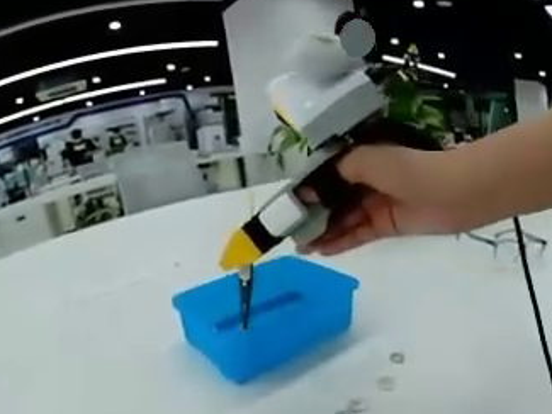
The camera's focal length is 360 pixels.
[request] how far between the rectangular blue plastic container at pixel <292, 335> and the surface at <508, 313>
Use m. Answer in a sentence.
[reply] Measured point to point, the rectangular blue plastic container at pixel <292, 335> and the surface at <508, 313> are 0.3 m apart.
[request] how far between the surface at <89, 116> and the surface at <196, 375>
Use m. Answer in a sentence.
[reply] Measured point to point, the surface at <89, 116> and the surface at <196, 375> are 5.4 m apart.
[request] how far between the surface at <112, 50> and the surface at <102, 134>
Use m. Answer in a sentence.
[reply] Measured point to point, the surface at <112, 50> and the surface at <102, 134> are 1.3 m apart.
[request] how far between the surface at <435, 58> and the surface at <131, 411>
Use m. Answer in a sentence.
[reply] Measured point to point, the surface at <435, 58> and the surface at <131, 411> are 6.1 m apart.
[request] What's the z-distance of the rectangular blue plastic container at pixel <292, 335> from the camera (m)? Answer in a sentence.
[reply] The rectangular blue plastic container at pixel <292, 335> has a depth from the camera of 0.3 m.
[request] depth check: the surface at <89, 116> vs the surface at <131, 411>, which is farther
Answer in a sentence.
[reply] Of the two, the surface at <89, 116> and the surface at <131, 411>, the farther is the surface at <89, 116>.
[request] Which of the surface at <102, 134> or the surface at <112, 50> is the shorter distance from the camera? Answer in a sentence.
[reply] Of the surface at <102, 134> and the surface at <112, 50>, the camera is closer to the surface at <112, 50>.
